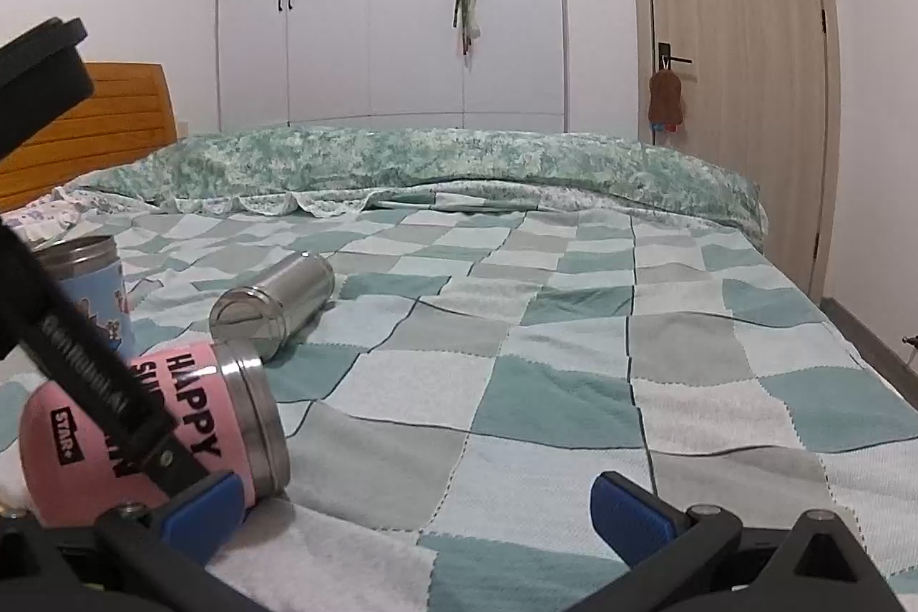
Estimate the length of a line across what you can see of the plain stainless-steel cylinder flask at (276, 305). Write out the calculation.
True size ≈ 5.6 cm
Edge pixels: (252, 280), (300, 330)
Size in the image = √((300 - 252)² + (330 - 280)²) = 69 px
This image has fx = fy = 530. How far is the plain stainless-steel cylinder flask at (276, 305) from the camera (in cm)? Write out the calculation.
Depth = focal length × true size / size in the image = 530 × 5.6 / 69 = 43.0 cm
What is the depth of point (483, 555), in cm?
18.9
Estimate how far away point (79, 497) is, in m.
0.170
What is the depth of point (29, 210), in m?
1.129
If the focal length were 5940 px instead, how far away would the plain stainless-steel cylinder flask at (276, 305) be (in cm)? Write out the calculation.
Depth = focal length × true size / size in the image = 5940 × 5.6 / 69 = 482.1 cm
